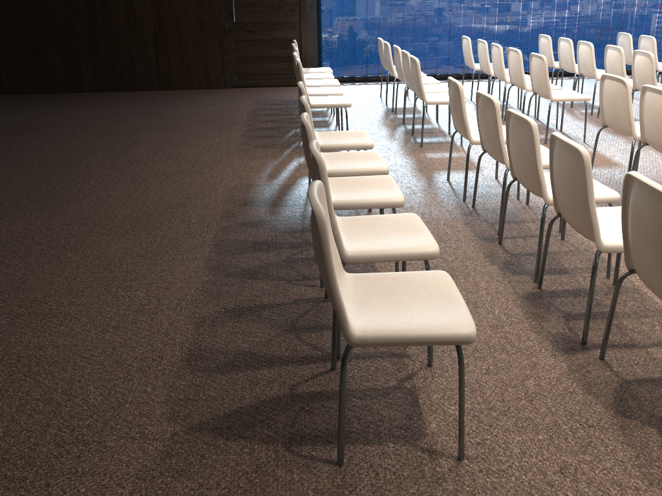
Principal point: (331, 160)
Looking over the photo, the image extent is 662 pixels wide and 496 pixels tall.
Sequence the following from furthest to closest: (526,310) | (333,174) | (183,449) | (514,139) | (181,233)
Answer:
(181,233) > (333,174) > (514,139) > (526,310) > (183,449)

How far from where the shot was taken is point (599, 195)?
9.92 feet

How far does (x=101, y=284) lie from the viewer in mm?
3144

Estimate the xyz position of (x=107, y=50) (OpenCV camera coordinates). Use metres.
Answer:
(-3.65, -1.80, 9.25)

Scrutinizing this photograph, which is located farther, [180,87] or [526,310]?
[180,87]

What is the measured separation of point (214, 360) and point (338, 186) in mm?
1204

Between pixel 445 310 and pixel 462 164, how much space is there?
335 centimetres

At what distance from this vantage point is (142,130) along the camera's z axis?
22.1ft

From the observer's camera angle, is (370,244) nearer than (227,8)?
Yes

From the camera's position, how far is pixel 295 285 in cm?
310

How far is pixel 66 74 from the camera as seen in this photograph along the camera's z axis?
30.5ft

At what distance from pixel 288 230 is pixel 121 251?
3.50 feet

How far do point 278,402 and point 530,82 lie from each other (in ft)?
18.1

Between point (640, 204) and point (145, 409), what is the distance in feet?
6.52

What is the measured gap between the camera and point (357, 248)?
2.45 meters

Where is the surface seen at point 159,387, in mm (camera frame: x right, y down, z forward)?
(-701, 926, 2313)

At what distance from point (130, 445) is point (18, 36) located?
8823mm

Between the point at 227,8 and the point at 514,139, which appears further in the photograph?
the point at 227,8

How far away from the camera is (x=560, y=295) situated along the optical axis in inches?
116

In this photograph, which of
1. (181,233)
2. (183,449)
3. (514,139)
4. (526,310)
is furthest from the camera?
(181,233)

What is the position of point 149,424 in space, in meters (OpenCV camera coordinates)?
(-0.68, 0.99, 2.11)

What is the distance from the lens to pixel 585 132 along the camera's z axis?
19.1 ft

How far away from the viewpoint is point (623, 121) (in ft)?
14.1
